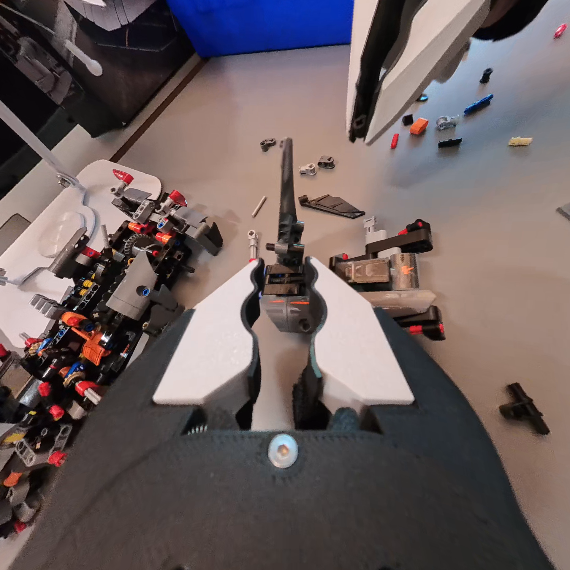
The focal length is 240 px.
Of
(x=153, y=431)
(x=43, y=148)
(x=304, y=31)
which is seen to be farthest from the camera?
(x=304, y=31)

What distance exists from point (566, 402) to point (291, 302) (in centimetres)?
15.3

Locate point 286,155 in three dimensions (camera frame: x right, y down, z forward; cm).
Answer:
(0.1, -6.8, 12.5)

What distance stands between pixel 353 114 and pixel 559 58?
0.239m

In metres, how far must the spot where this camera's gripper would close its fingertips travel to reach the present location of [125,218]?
0.225

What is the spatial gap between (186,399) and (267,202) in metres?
0.203

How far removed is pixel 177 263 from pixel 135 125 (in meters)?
0.297

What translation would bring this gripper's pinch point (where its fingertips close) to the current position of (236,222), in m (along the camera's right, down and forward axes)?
(-0.048, -0.045, 0.080)

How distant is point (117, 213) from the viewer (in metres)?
0.278

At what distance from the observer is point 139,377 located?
0.068 meters

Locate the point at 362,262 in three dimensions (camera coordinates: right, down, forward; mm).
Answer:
(48, -14, 146)

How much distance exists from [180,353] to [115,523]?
4.0 cm

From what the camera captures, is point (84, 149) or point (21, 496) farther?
point (84, 149)

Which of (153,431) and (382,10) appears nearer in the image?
(153,431)

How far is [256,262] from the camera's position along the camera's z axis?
0.124m

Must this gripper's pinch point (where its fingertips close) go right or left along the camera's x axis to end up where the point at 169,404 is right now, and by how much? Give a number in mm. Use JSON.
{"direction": "left", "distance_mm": 30}

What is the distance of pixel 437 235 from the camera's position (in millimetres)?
176

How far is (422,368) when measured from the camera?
70 millimetres

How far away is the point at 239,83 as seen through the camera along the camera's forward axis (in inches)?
12.98

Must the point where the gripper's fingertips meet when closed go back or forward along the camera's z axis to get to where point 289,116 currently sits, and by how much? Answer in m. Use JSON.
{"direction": "forward", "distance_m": 0.122}

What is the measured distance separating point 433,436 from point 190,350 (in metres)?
0.069

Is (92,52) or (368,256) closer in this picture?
(368,256)

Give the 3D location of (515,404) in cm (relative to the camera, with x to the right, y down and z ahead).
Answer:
(11.9, 6.2, 12.4)

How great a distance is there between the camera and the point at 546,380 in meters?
0.130

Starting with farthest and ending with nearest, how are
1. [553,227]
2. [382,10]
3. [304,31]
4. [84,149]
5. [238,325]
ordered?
[84,149] → [304,31] → [553,227] → [382,10] → [238,325]

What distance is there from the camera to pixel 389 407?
6.1 centimetres

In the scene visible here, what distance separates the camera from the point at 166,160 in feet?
0.990
